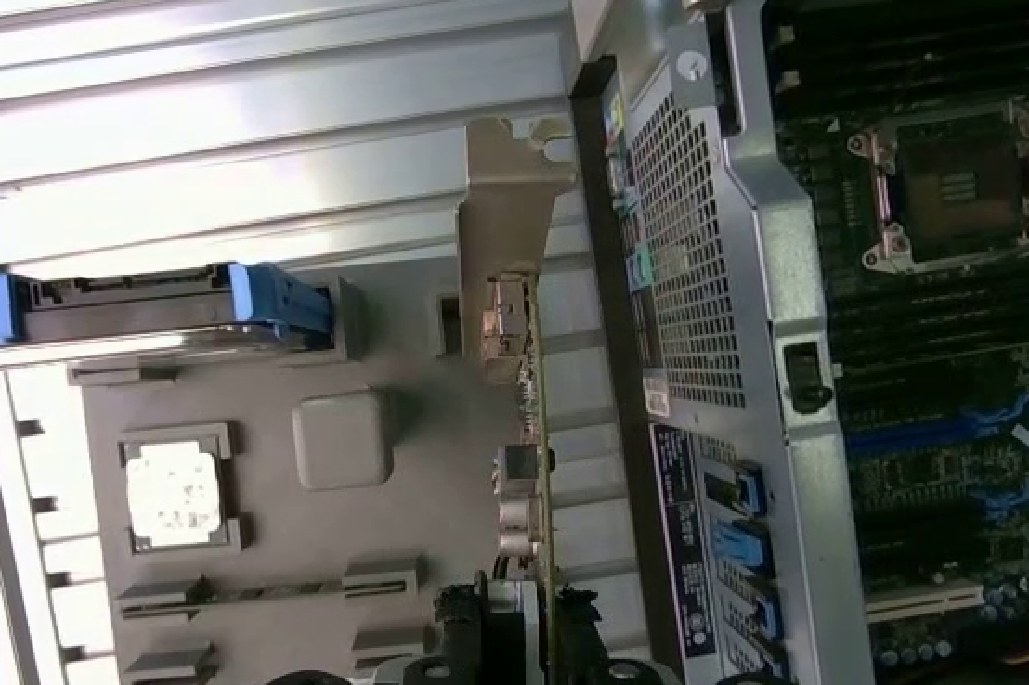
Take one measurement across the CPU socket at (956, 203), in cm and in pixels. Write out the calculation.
Real size ~ 7.3 cm
Edge pixels: (945, 114), (965, 265)
Apparent size = sqrt((965 - 945)**2 + (265 - 114)**2) = 152 px
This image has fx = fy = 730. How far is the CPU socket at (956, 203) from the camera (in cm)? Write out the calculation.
Distance = focal length * real size / apparent size = 730 * 7.3 / 152 = 35.1 cm
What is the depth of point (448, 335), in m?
0.356
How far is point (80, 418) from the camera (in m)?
0.371
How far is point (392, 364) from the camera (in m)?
0.368
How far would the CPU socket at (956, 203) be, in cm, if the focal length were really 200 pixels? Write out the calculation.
Distance = focal length * real size / apparent size = 200 * 7.3 / 152 = 9.6 cm
